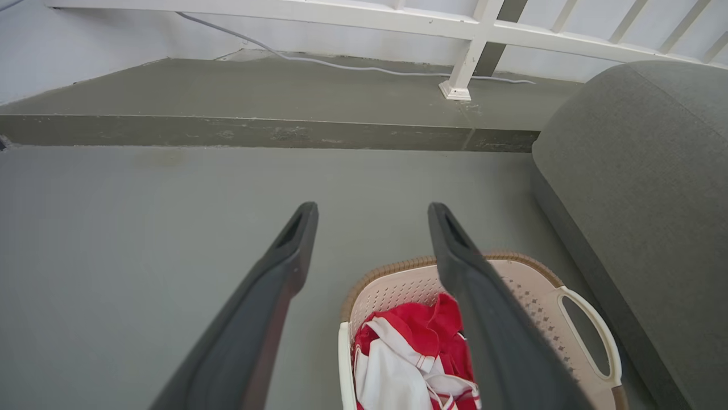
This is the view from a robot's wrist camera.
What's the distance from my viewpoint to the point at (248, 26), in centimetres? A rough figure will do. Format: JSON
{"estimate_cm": 73}

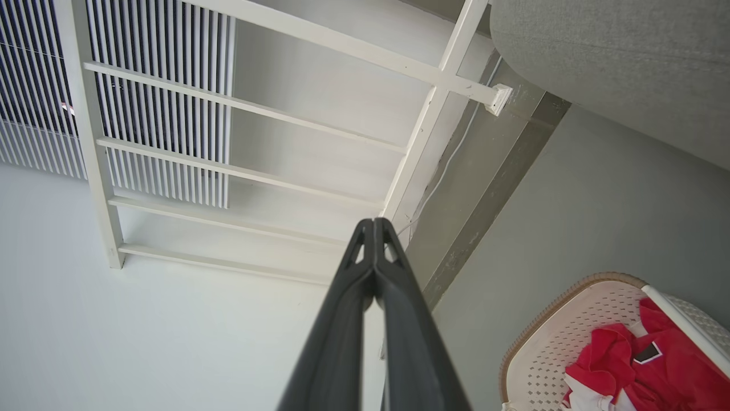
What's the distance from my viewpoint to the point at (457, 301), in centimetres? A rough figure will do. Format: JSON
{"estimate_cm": 83}

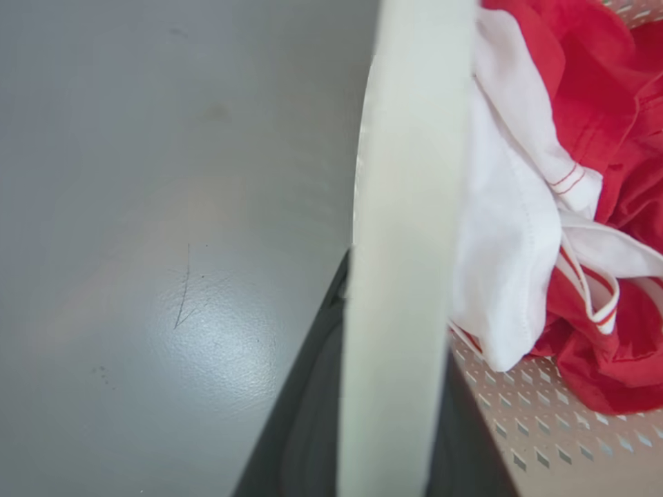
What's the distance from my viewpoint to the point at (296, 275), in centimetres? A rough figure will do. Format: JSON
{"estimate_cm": 21}

